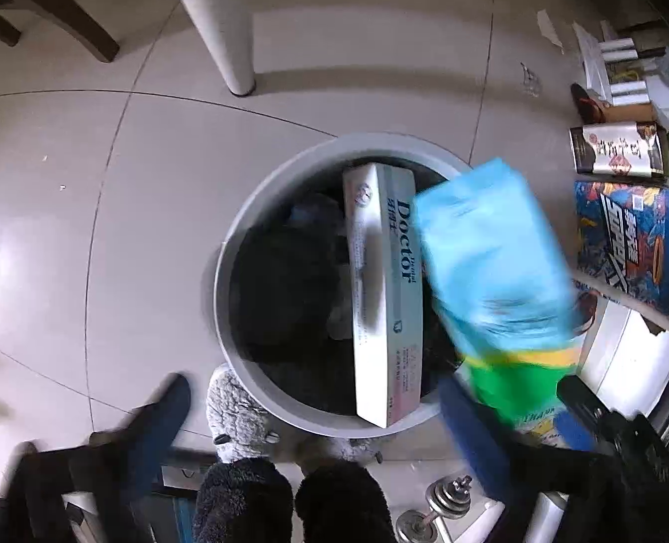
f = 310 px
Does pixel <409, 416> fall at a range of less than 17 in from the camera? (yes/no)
yes
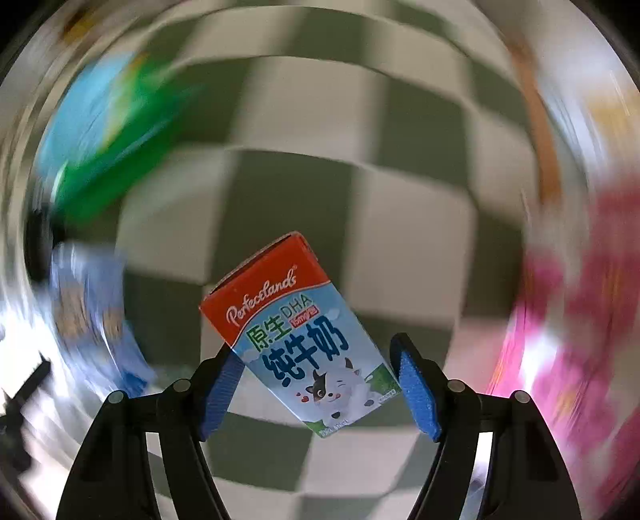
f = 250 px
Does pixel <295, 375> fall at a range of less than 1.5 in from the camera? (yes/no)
no
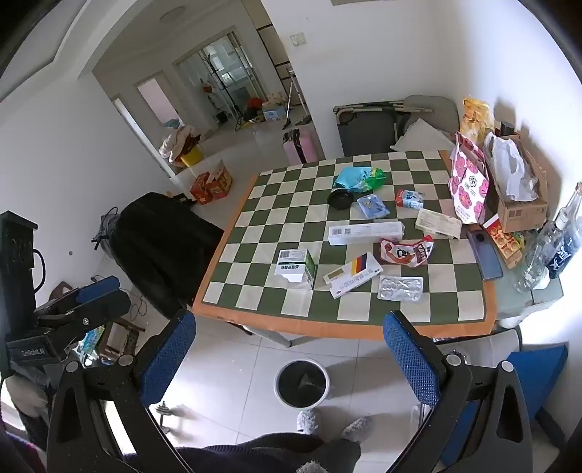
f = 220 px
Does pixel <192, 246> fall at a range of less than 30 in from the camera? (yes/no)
no
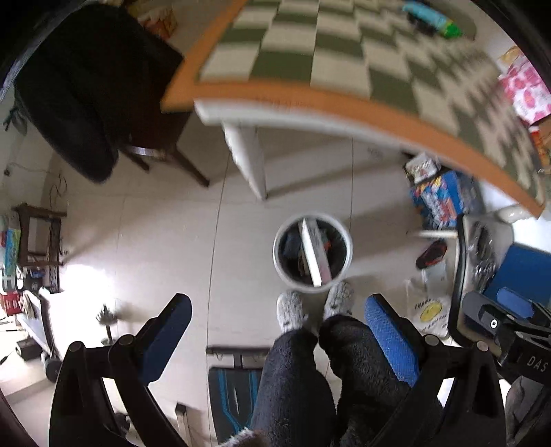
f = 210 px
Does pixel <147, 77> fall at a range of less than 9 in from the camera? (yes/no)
no
